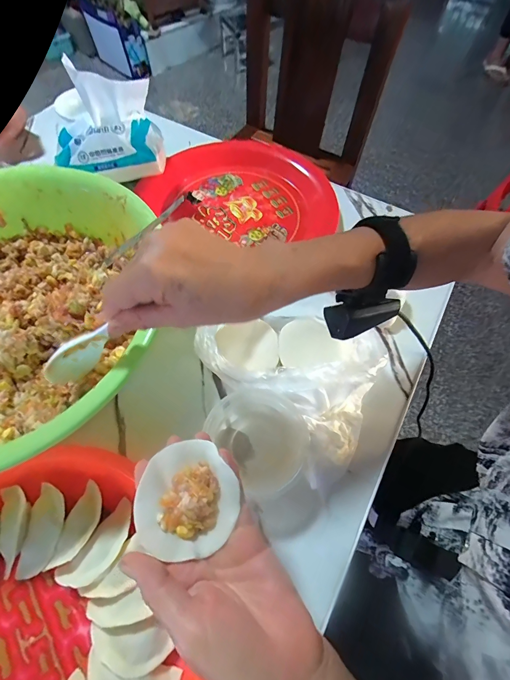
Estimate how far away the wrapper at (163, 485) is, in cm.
22.5
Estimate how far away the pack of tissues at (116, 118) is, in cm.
45.3
